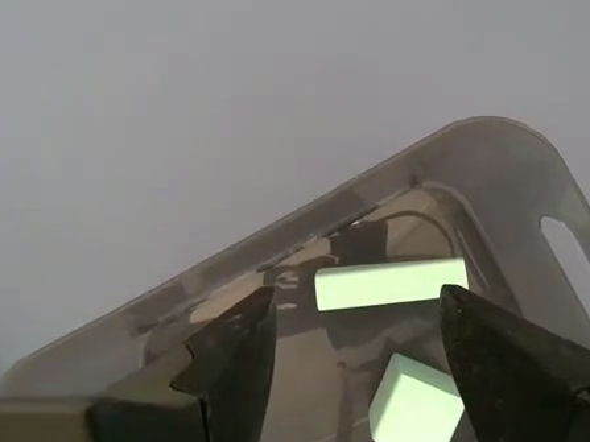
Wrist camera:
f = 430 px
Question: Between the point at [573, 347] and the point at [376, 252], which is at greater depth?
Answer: point at [376, 252]

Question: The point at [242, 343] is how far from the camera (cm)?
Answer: 7.2

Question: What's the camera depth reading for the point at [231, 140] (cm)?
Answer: 21.5

